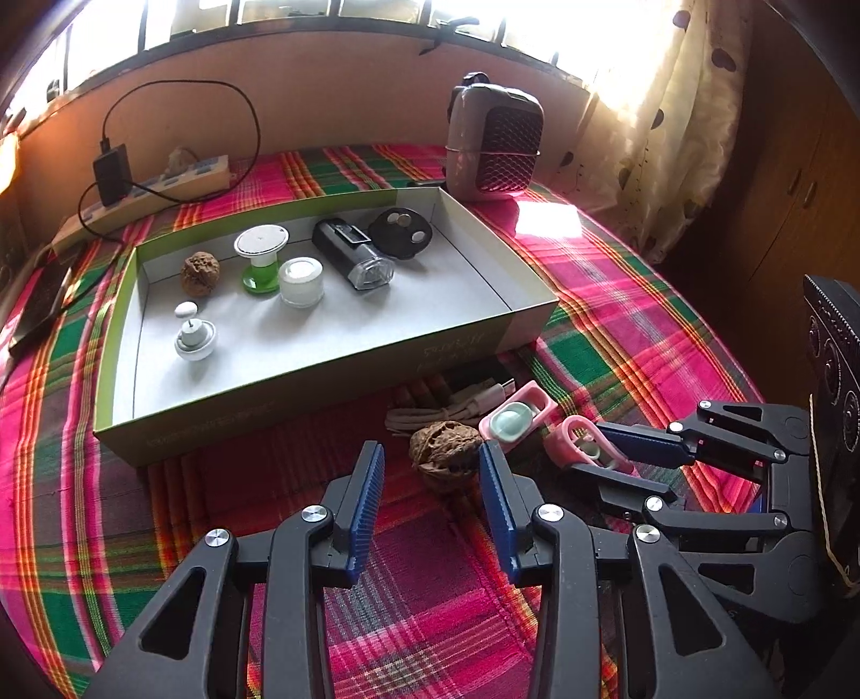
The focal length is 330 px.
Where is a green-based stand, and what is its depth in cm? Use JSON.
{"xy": [262, 258], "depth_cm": 16.9}
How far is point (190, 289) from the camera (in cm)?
16.0
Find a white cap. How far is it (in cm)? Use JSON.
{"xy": [301, 281], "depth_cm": 16.9}
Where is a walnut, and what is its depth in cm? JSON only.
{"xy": [444, 455], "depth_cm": 11.7}
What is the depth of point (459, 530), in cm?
12.4
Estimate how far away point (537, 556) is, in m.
0.067
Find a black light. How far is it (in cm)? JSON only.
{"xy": [352, 258], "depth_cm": 18.7}
